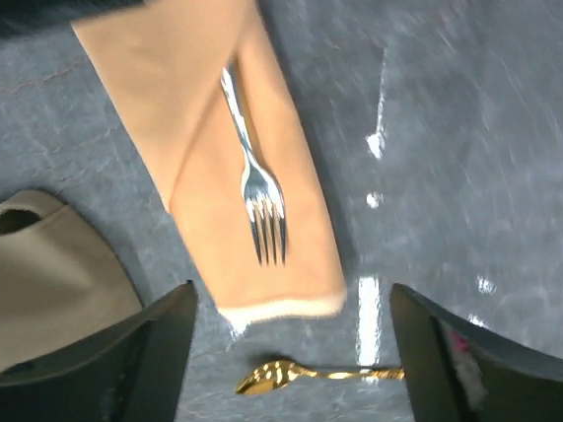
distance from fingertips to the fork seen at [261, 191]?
8.4 cm.
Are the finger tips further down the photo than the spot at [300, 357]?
No.
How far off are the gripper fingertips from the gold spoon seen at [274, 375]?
18.6 cm.
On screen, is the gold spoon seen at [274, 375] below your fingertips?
Yes.
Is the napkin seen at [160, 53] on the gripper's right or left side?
Left.
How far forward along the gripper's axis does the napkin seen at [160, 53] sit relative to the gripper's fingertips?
9.4 cm.
